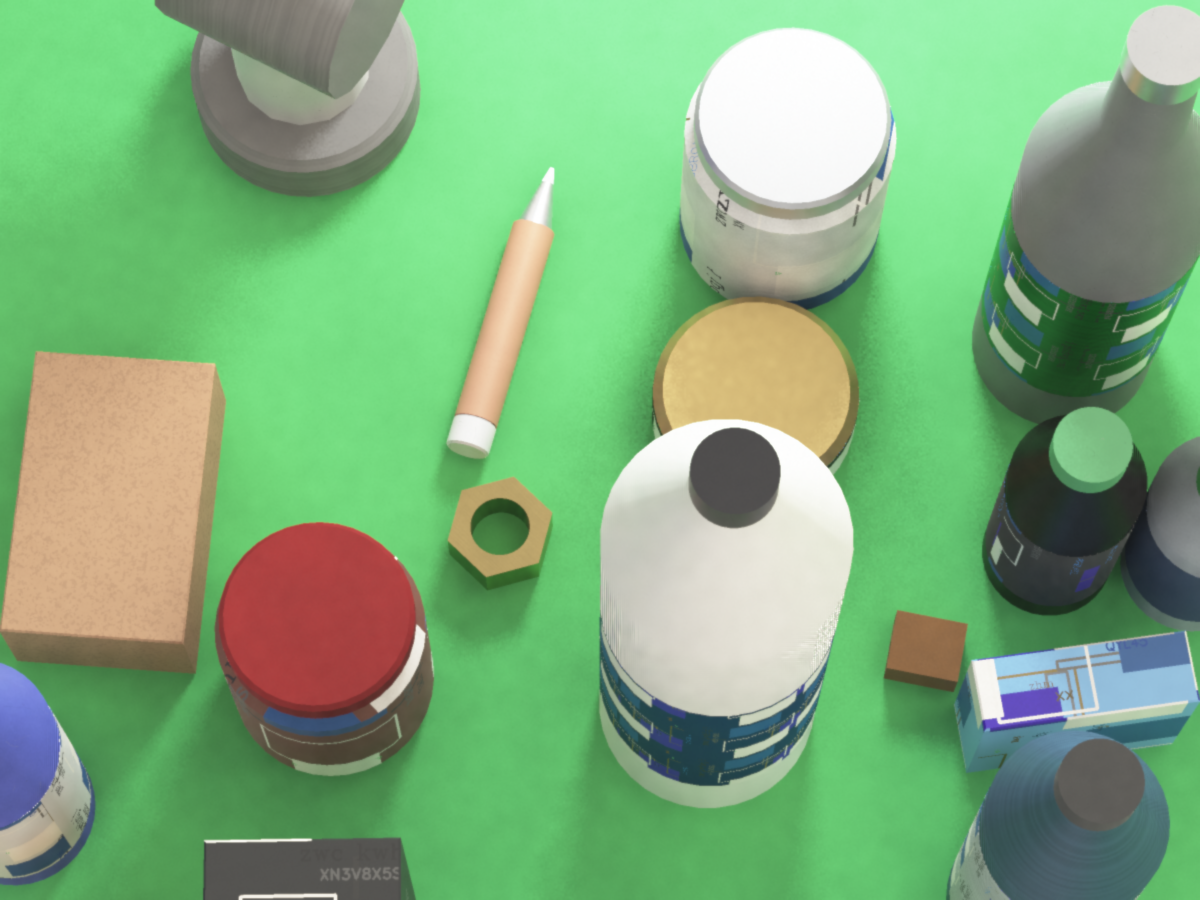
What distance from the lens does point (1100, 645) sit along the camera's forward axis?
4.591 ft

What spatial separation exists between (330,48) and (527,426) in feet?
0.639

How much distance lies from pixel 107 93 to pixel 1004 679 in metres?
0.470

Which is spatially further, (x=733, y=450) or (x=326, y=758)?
(x=326, y=758)

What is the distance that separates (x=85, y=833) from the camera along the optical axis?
144.1 cm

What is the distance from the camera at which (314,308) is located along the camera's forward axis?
1520mm

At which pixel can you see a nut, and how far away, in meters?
[500,502], 1.478 meters

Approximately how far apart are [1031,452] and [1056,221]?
0.336 ft

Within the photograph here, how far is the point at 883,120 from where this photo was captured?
1.421 metres

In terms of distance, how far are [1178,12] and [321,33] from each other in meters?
0.349

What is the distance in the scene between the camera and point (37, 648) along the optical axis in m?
1.449

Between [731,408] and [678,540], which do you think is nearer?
[678,540]

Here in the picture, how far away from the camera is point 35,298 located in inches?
59.89

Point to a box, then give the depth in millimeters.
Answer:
(1077, 695), 1393 millimeters

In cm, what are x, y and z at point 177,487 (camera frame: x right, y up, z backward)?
(-17.0, -1.5, -144.5)

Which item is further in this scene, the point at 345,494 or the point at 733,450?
the point at 345,494

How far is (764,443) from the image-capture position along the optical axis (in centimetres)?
117.4

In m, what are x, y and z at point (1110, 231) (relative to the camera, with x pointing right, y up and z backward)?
(0.187, 0.080, -1.314)

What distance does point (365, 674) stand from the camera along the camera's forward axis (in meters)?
1.365
